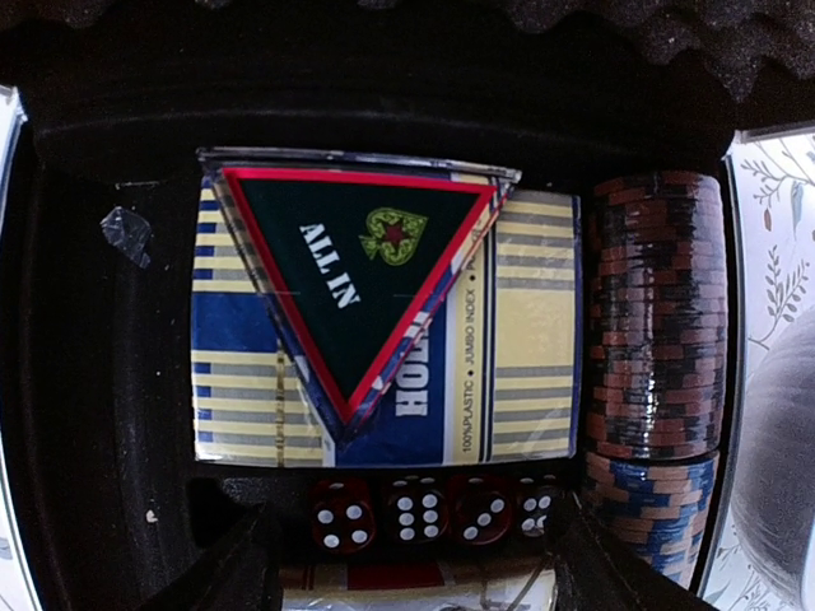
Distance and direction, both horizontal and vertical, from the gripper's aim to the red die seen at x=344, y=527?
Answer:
Left by 1.7 cm, down by 0.1 cm
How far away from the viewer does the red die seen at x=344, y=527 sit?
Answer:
9.4 cm
